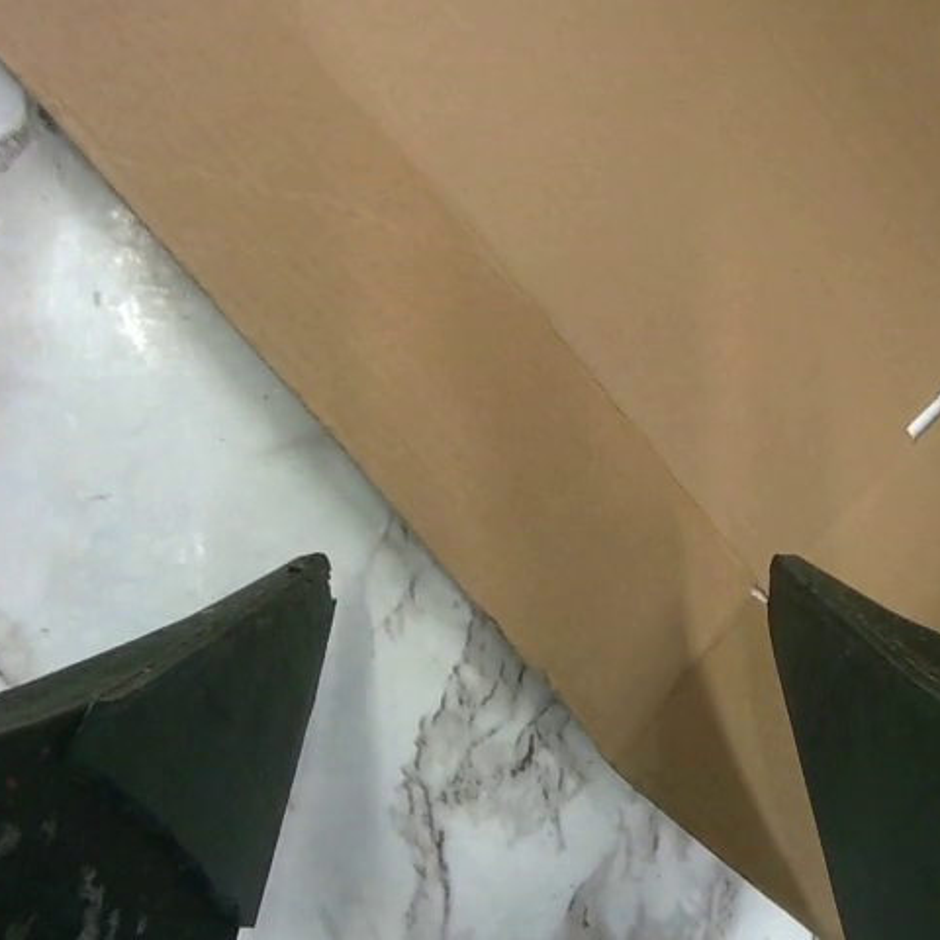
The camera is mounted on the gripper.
The left/right displacement of the cardboard located at (623, 279) relative to the tool tip is 0.018 metres right.
The camera sees the cardboard located at (623, 279) at a depth of 0.188 metres.
